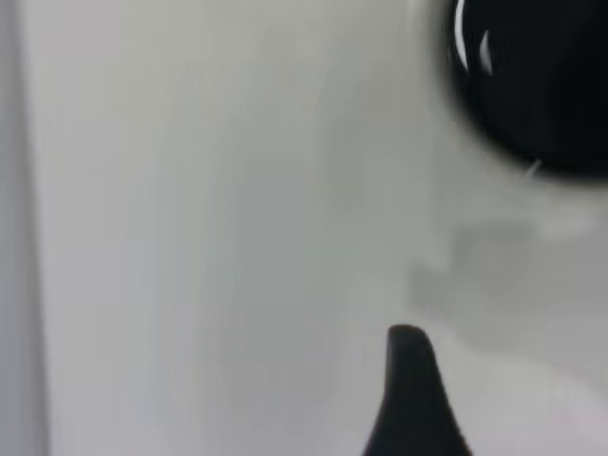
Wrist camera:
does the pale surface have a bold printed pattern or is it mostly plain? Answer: mostly plain
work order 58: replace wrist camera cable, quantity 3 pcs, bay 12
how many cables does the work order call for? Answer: 3 pcs
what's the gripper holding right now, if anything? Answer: nothing visible
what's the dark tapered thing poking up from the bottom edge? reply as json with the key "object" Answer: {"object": "gripper finger"}
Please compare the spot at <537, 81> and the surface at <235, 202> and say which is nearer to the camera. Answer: the spot at <537, 81>
